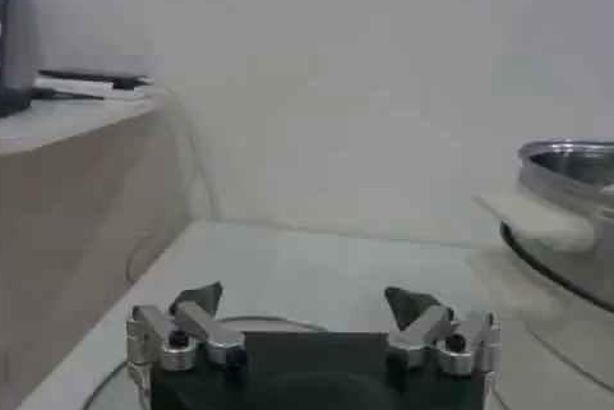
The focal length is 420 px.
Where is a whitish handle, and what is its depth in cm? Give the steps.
Location: (535, 217)
Opposite edges: (481, 195), (593, 243)
Apparent span = √((593 − 481)² + (243 − 195)²) = 122 px
Real span ≈ 8.4 cm
Depth = focal length × real span / apparent span = 420 × 8.4 / 122 = 28.9 cm
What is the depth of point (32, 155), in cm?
75.0
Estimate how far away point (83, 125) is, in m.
0.483
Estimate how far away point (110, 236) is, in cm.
77.1
